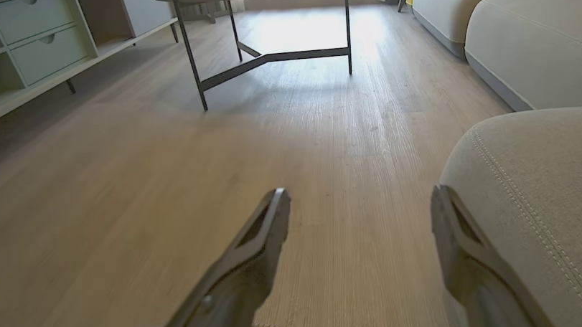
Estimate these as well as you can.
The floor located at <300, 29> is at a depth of 2469 millimetres.
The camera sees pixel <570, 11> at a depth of 880 millimetres.
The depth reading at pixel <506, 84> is 1069 millimetres.
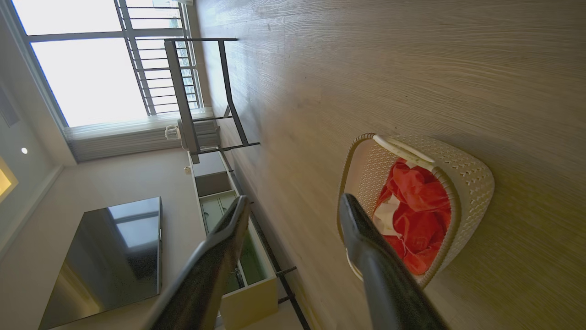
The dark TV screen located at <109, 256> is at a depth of 1702 millimetres.
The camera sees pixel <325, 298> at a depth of 1091 millimetres.
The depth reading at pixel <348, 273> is 850 millimetres.
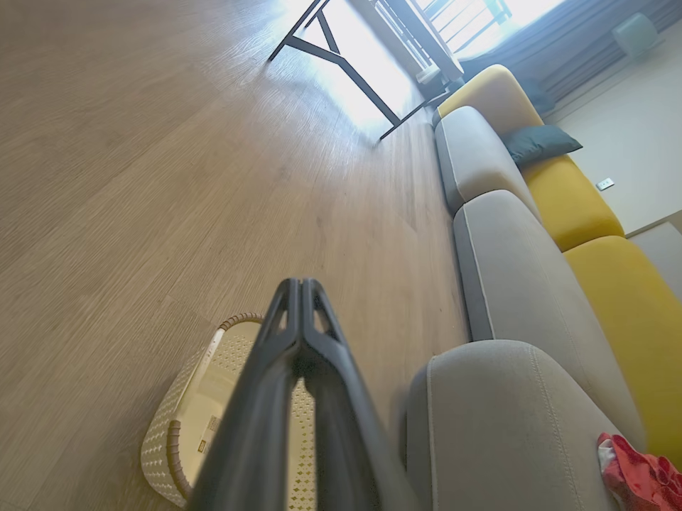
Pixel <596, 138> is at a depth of 2662 millimetres.
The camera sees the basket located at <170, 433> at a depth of 337 millimetres.
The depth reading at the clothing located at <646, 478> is 527 millimetres.
